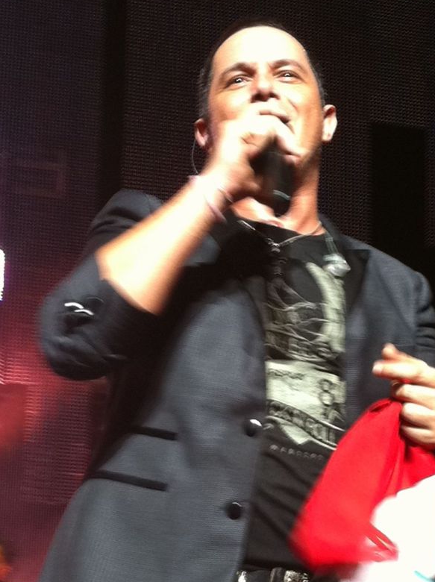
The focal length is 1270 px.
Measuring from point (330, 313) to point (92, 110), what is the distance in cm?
577

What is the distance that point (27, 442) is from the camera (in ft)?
22.4

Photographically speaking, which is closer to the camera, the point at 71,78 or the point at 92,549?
the point at 92,549

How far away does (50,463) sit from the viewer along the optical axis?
22.1ft

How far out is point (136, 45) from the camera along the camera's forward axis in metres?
6.81

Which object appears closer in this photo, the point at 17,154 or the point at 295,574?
the point at 295,574

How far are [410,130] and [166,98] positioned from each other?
4.51ft

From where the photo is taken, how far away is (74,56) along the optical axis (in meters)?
7.20

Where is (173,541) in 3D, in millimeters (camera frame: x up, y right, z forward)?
(-257, -46, 1291)

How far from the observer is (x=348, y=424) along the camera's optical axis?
149cm

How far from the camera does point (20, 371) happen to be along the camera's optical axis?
6.98m

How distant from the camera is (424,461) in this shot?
139cm

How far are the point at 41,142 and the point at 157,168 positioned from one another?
80cm

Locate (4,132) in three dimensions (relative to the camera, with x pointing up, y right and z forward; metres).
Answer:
(0.84, -1.14, 7.04)

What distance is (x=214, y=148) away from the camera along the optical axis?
1.51 m

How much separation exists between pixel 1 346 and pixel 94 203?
3.05 feet

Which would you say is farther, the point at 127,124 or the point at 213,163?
the point at 127,124

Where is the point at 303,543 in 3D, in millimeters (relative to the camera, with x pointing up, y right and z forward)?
(-257, 87, 1275)

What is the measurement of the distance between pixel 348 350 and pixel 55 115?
19.0ft

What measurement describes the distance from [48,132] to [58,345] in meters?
5.85

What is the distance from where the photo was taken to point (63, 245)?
710cm
